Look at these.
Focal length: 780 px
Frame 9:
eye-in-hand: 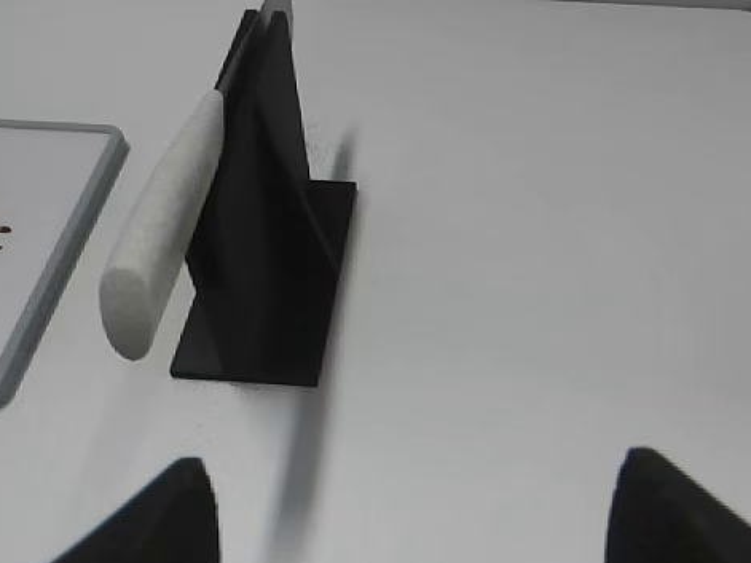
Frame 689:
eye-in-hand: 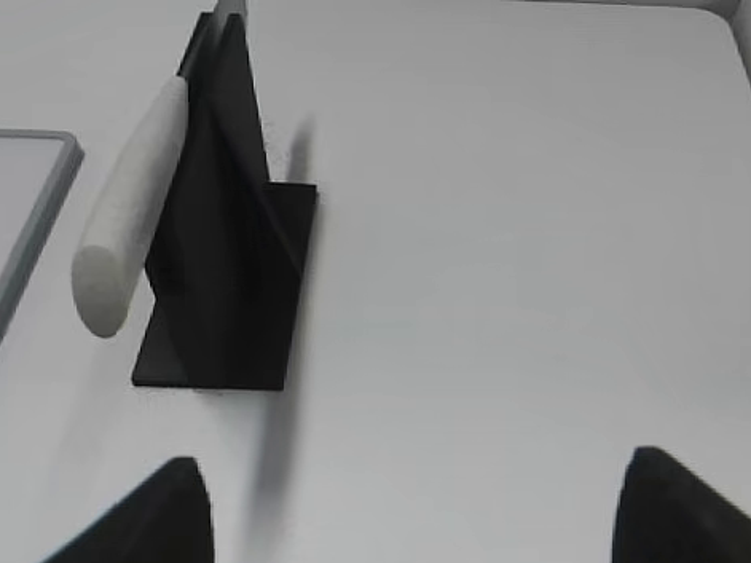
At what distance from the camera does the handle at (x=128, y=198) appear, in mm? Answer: I'd say 284 mm.
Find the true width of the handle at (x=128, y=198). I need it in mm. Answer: 22 mm
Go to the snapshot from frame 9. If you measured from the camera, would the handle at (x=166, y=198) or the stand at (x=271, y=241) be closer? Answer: The handle is in front.
